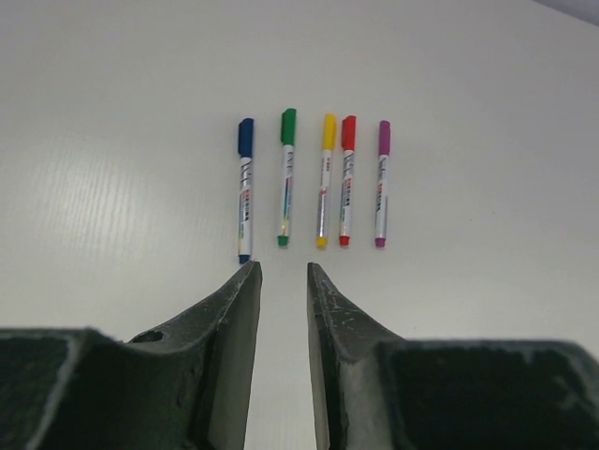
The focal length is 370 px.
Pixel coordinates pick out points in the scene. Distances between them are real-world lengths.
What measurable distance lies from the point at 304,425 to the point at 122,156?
27.9 cm

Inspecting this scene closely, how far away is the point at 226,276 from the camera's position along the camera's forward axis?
0.320 metres

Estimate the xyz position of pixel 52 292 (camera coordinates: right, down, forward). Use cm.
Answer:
(-18.8, 5.0, 27.8)

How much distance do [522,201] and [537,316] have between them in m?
0.137

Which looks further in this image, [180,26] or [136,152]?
[180,26]

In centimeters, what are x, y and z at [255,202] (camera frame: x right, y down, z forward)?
(-4.0, -2.3, 34.5)

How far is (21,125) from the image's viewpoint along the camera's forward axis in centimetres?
30.1

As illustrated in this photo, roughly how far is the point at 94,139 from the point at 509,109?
1.607ft

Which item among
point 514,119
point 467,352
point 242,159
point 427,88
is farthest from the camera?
point 514,119

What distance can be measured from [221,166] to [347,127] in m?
0.141

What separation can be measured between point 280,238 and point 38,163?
0.690ft

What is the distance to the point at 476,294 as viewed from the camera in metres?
0.391

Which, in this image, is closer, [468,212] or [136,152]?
[136,152]

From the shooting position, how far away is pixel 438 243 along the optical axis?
0.393 meters

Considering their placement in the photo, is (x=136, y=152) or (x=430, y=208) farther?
(x=430, y=208)

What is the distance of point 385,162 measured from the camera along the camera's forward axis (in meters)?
0.392

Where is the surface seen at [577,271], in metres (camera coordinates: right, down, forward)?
(0.341, 0.054, 0.443)

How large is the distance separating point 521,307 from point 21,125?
52.0cm

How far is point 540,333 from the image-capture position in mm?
405

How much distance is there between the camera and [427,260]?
38.3 centimetres

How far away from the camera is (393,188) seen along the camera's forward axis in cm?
39.3

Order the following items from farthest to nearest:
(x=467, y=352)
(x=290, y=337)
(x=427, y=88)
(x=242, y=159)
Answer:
(x=427, y=88) > (x=242, y=159) > (x=290, y=337) > (x=467, y=352)

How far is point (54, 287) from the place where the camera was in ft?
0.917
